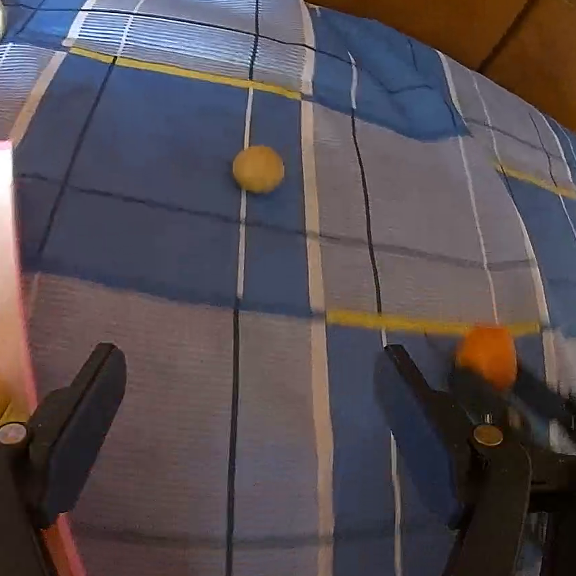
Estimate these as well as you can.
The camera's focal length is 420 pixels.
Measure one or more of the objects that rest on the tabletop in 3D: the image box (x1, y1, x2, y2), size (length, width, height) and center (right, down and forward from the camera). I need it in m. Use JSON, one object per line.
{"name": "small beige ball", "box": [232, 146, 285, 194], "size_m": [0.026, 0.019, 0.018], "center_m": [-0.017, -0.062, 0.219]}

